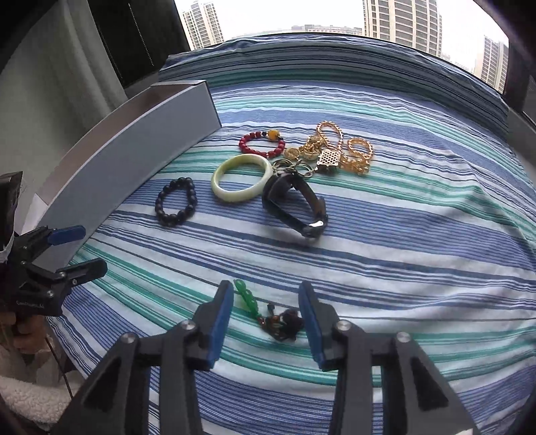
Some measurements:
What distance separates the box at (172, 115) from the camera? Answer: Its depth is about 26.4 cm.
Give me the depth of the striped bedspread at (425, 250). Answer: It's roughly 16.4 cm from the lens.
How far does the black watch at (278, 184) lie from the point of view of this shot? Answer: It's roughly 19.9 cm from the lens.
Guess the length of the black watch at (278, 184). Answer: Looks like 7.0 cm.
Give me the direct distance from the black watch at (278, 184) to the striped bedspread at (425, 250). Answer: It comes to 16.9 cm.
